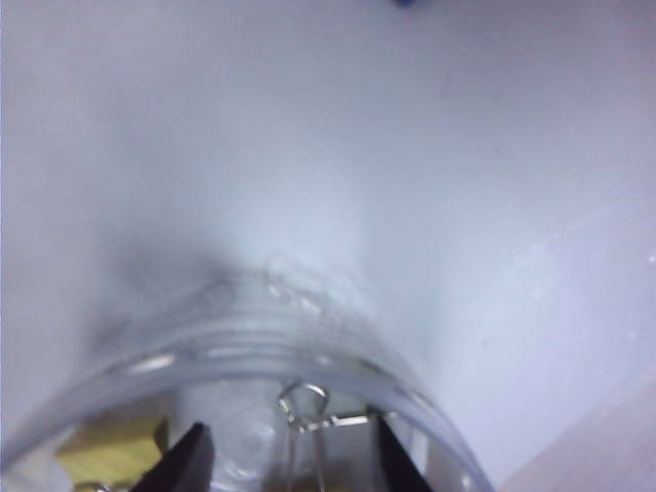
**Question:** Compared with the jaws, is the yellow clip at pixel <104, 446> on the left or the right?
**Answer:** left

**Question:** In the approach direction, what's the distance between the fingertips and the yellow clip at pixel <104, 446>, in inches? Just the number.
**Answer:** 0.4

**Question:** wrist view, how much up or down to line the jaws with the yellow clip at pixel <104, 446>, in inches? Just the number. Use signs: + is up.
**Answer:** -0.6

